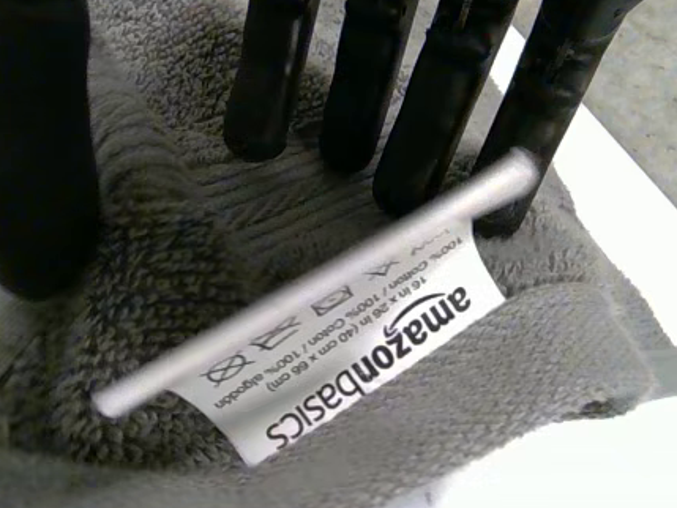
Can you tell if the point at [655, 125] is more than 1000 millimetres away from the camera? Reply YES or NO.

NO

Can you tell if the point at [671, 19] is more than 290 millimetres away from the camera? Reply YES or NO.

YES

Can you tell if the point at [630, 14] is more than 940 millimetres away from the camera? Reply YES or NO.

NO

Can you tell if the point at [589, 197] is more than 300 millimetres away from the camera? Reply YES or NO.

YES

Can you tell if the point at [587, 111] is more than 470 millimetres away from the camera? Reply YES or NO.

YES

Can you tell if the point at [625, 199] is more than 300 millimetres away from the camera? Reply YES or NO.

YES

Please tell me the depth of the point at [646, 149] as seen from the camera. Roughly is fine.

about 638 millimetres

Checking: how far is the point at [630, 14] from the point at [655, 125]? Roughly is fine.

about 110 millimetres

